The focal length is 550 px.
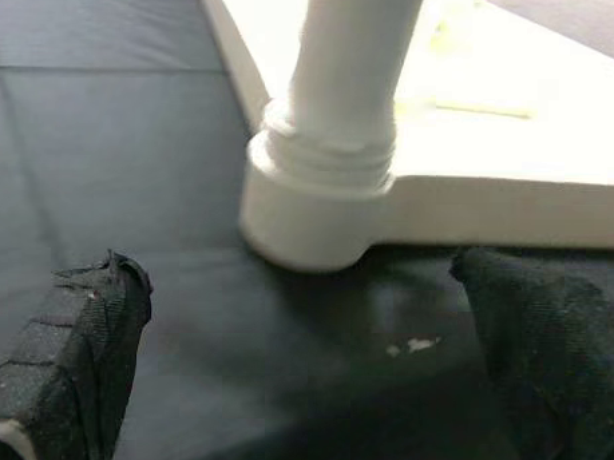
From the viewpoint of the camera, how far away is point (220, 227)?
0.224 m

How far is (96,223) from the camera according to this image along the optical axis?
0.680 feet

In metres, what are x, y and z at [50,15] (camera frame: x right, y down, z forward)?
(-0.197, -0.165, 0.402)

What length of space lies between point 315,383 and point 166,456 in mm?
50

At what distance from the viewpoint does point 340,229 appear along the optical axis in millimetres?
191

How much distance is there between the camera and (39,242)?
0.191 m

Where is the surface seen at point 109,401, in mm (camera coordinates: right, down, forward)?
(-29, 25, 79)

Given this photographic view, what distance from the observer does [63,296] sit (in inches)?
3.05

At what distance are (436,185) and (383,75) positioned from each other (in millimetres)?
57

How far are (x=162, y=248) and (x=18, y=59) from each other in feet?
0.664

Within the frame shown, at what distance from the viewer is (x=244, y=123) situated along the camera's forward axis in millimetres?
315

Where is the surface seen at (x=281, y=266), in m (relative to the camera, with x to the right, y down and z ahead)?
(-0.010, 0.014, 0.211)

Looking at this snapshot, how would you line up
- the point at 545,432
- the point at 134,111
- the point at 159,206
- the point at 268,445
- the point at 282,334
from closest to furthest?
1. the point at 545,432
2. the point at 268,445
3. the point at 282,334
4. the point at 159,206
5. the point at 134,111

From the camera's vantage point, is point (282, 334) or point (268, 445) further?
point (282, 334)

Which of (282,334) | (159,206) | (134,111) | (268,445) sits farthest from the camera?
(134,111)

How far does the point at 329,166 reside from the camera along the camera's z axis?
17.1cm

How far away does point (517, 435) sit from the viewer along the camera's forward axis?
84 mm

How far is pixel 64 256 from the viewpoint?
0.188 meters

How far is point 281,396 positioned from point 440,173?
9.7 centimetres

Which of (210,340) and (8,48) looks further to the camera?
(8,48)

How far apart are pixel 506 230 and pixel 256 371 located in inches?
4.72

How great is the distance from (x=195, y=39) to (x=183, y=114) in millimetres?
144

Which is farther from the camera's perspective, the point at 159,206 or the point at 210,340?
the point at 159,206
